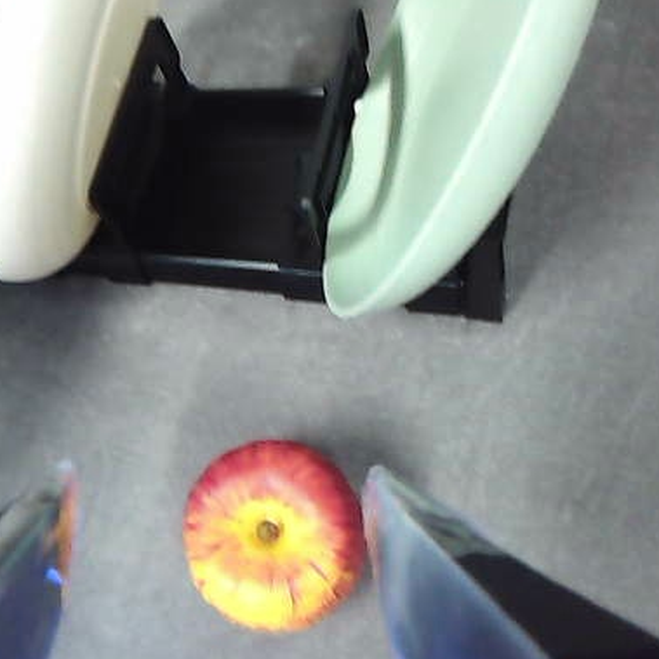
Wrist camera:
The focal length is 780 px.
1. Is the separation between the green plate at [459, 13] and the tool tip below 10 cm?
No
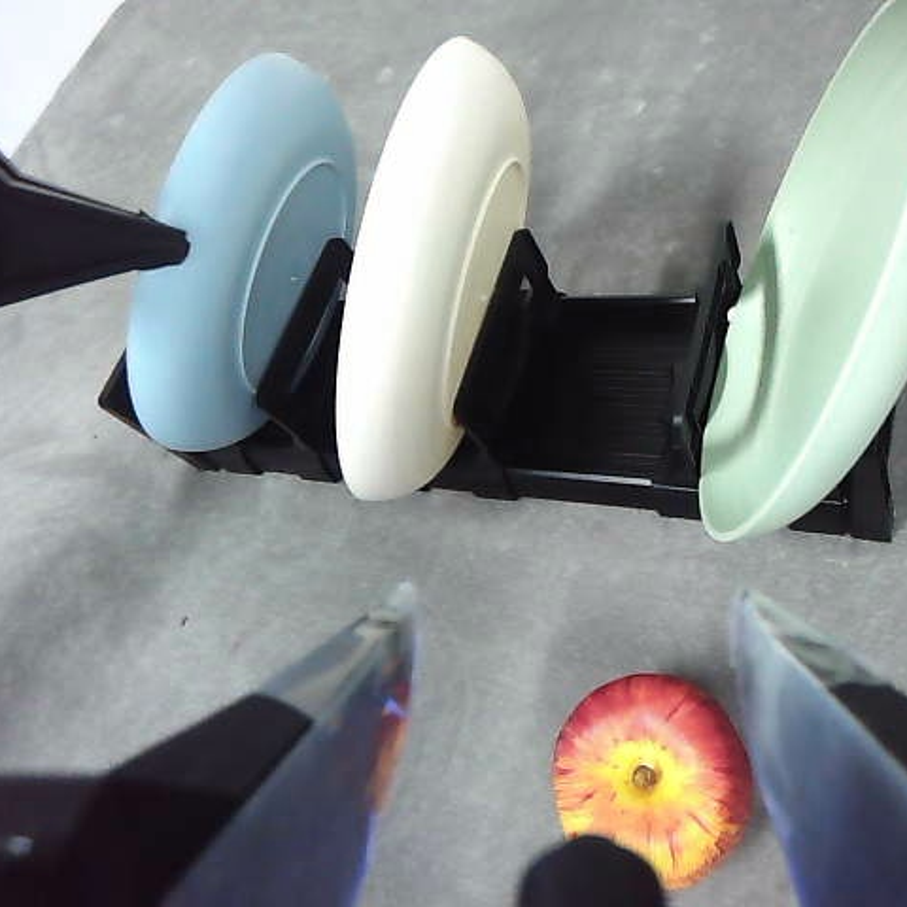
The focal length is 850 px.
2. Is the separation between the blue plate at [257, 189] and the tool tip below 50 cm?
Yes
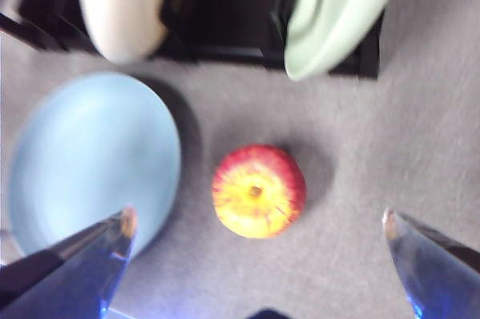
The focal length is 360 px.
3. Is the separation between the apple and the tool tip below 24 cm?
Yes
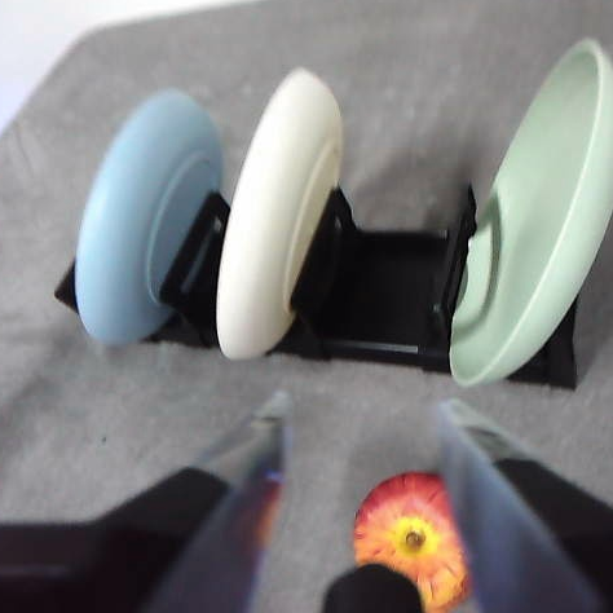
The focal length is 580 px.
4. Is the separation between the blue plate at [161, 170] and the tool tip below 61 cm?
Yes
